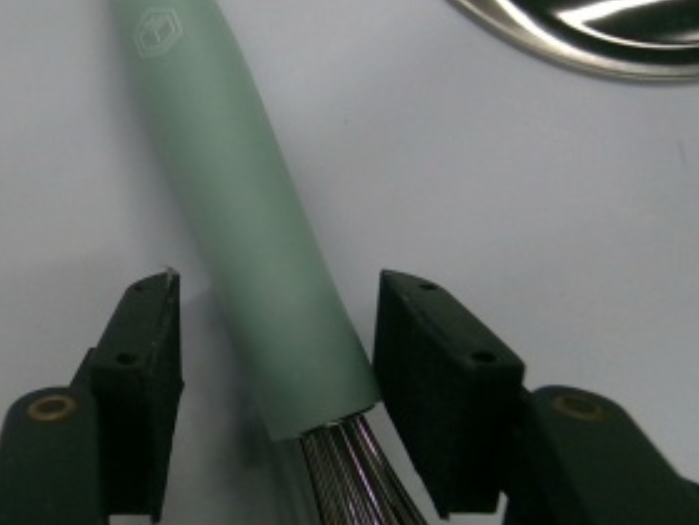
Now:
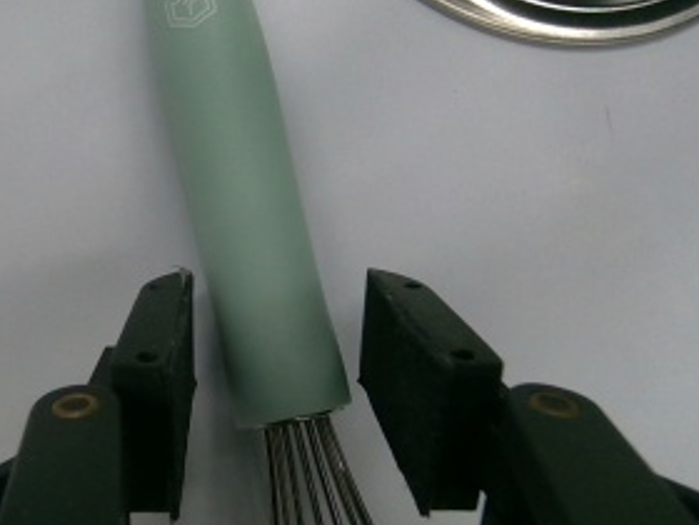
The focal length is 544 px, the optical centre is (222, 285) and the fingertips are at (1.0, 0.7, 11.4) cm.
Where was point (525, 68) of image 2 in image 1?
[592, 101]
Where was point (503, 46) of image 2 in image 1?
[565, 77]
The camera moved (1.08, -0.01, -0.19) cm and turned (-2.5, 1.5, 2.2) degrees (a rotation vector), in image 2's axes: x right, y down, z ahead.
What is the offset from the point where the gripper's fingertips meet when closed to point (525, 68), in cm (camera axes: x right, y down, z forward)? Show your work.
Match in image 1: (592, 101)
Lens distortion: small
Without the rotation = (592, 101) rotated by (2.5, -1.5, -2.2) degrees = (570, 64)
Shift in x = 570 − 525 = 45 px
Pixels from centre = 570 − 222 = 348 px
Depth = (focal length × move right − pixels from centre × move ahead) / shift = (544 × 1.08 − 348 × (-0.19)) / 45 = (587.52 − (-66.12)) / 45 = 653.64 / 45 = 14.5 cm
Right of the camera = (x − centre x) × depth / focal length = (525 − 222) × 14.5 / 544 = 8.1 cm
Down from the camera = (y − centre y) × depth / focal length = (68 − 285) × 14.5 / 544 = -5.8 cm
Offset = (right, down, depth) − fingertips = (8.1, -5.8, 14.5) − (1.0, 0.7, 11.4) = (7.1, -6.5, 3.1) cm
Between the fingers? no
